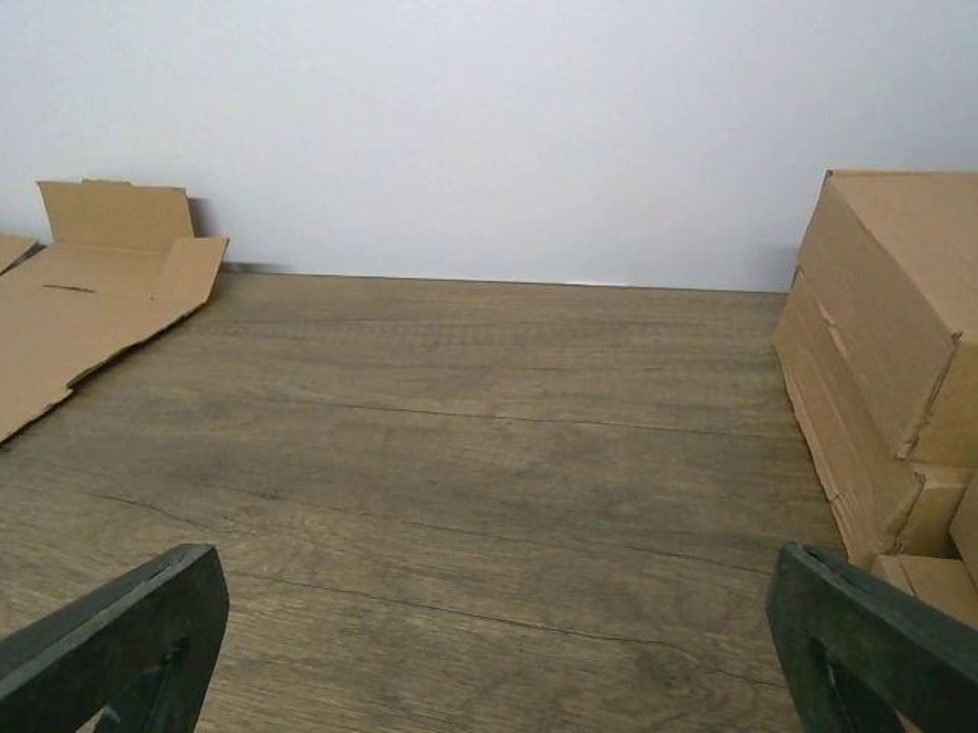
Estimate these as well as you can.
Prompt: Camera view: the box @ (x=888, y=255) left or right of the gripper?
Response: Should be right.

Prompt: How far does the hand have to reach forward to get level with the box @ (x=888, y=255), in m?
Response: I'd say 0.17 m.

